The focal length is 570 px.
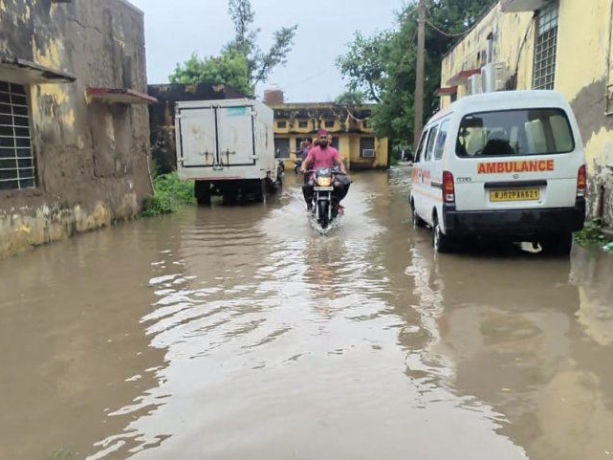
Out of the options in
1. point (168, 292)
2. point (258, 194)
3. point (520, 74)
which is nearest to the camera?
point (168, 292)

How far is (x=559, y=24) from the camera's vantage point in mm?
9897

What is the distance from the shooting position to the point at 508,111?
6.44 m

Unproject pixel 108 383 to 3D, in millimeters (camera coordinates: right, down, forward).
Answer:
(-1195, 923, 3424)

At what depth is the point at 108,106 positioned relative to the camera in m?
11.0

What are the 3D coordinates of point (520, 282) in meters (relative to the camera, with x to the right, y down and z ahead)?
(2.08, 0.51, 5.66)

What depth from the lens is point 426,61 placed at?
26.9m

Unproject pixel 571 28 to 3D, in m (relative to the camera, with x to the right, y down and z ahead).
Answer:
(4.27, -3.26, 9.40)

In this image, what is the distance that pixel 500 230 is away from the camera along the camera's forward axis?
6418mm

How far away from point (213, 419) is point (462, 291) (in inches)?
125

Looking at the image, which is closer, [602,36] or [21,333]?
[21,333]

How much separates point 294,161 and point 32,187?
2681 cm

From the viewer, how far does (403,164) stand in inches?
1693

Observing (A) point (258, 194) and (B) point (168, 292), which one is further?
(A) point (258, 194)

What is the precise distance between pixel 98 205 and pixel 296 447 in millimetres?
8792

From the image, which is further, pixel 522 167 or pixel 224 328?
pixel 522 167

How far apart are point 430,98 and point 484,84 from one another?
540 inches

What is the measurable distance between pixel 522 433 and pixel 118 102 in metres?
10.5

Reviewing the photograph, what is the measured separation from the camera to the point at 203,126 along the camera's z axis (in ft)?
47.1

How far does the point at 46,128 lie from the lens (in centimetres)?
880

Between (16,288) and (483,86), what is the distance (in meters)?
11.6

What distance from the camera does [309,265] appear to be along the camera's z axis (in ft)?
22.3

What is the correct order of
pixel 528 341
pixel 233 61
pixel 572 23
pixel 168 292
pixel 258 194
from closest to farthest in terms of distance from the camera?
pixel 528 341
pixel 168 292
pixel 572 23
pixel 258 194
pixel 233 61
